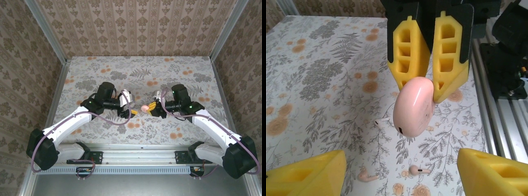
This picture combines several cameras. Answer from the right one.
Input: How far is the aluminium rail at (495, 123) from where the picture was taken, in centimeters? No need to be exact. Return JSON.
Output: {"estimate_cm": 33}
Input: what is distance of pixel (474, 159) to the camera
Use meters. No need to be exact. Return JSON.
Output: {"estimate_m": 0.07}
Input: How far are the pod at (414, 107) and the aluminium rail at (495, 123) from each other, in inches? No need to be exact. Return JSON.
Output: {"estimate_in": 12}
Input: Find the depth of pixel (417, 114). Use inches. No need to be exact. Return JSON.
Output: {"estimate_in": 4}
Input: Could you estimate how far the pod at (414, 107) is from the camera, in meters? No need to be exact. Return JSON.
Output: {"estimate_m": 0.10}
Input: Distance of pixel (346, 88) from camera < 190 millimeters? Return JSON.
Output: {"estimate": false}
